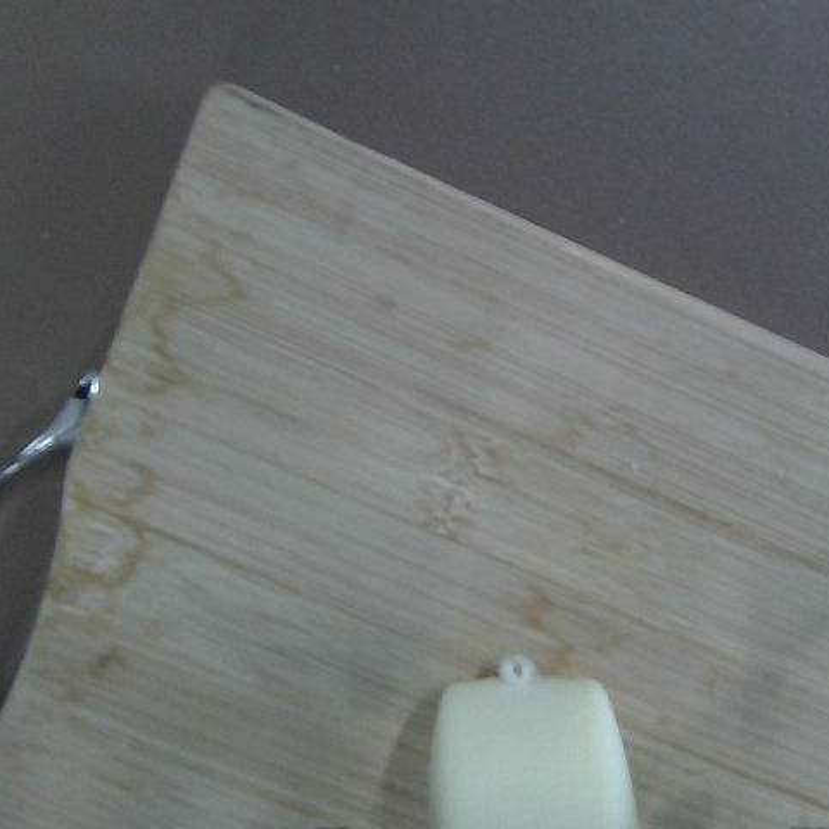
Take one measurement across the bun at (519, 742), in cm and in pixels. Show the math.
Physical size ≈ 3.6 cm
Opposite edges: (432, 742), (622, 742)
Size in the image = 622 − 432 = 190 px
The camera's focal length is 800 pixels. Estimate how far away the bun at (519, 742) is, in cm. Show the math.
Depth = focal length × physical size ÷ size in the image = 800 × 3.6 ÷ 190 = 15.2 cm
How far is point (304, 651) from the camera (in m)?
0.17
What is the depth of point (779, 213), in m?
0.18
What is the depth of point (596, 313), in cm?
17.0
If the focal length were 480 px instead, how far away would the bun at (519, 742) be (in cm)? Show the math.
Depth = focal length × physical size ÷ size in the image = 480 × 3.6 ÷ 190 = 9.1 cm
